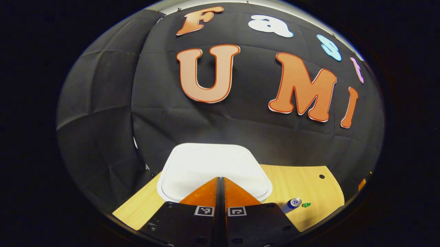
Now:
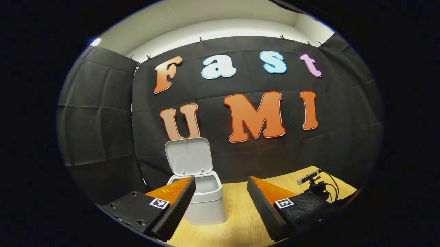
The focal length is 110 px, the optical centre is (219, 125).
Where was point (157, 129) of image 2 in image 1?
[168, 75]
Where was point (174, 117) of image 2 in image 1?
[197, 59]
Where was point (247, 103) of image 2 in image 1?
[304, 69]
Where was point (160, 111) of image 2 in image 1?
[178, 52]
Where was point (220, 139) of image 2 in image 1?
[255, 101]
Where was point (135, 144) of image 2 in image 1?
[133, 93]
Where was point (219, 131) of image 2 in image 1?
[256, 91]
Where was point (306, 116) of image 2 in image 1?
[347, 112]
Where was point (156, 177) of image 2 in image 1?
[151, 138]
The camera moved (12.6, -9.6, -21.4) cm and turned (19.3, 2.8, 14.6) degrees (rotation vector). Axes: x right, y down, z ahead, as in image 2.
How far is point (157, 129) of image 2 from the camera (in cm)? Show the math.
In image 1: (168, 75)
Lens distortion: too large to triangulate
Depth by eye ≈ 79.0 cm
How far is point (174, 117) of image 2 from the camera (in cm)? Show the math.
In image 1: (197, 59)
Lens distortion: too large to triangulate
Depth by eye ≈ 75.7 cm
